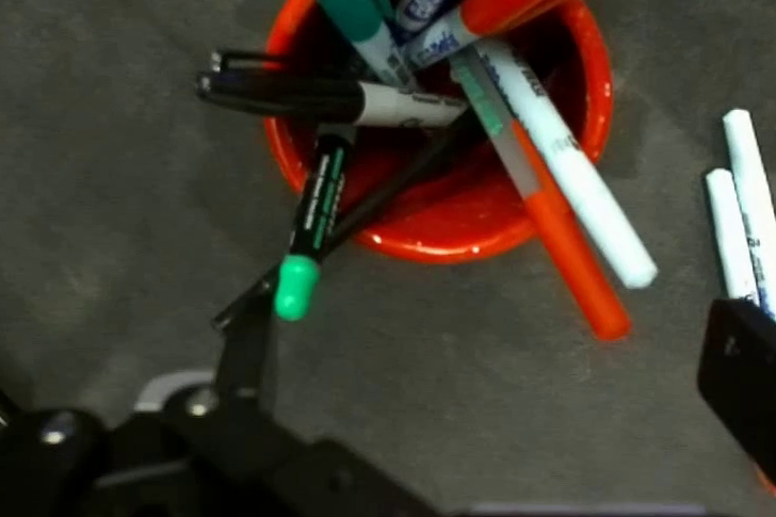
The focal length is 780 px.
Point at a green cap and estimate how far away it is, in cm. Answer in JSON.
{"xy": [297, 279], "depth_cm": 19.2}
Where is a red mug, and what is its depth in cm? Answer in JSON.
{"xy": [454, 221], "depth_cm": 23.1}
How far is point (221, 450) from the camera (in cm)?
10.3
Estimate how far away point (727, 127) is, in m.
0.266
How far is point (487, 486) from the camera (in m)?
0.366
